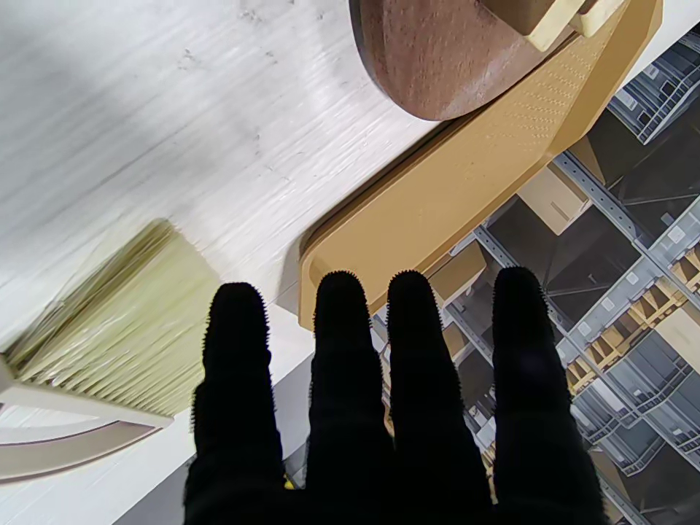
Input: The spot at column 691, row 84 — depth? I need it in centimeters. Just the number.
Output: 53.9
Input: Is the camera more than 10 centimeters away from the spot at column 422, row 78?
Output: Yes.
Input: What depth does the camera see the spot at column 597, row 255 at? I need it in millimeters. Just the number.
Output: 555
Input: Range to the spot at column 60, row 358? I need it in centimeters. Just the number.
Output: 15.4
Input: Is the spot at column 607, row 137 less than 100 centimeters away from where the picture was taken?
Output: Yes.
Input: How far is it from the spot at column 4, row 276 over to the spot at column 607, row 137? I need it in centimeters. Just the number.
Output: 67.8
